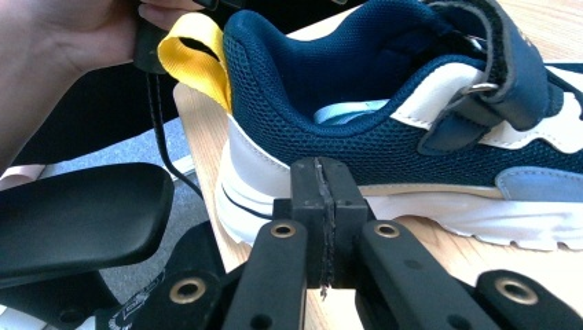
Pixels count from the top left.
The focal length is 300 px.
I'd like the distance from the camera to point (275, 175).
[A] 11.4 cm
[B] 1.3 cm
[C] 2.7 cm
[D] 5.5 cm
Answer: [A]
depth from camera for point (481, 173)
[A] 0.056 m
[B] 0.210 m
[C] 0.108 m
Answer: [C]
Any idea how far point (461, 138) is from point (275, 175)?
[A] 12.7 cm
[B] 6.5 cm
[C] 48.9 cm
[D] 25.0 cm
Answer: [B]
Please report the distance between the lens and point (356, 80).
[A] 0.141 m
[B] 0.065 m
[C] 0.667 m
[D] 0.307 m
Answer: [A]
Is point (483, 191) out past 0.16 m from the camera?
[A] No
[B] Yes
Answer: [A]
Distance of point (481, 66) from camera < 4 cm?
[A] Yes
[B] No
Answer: [B]
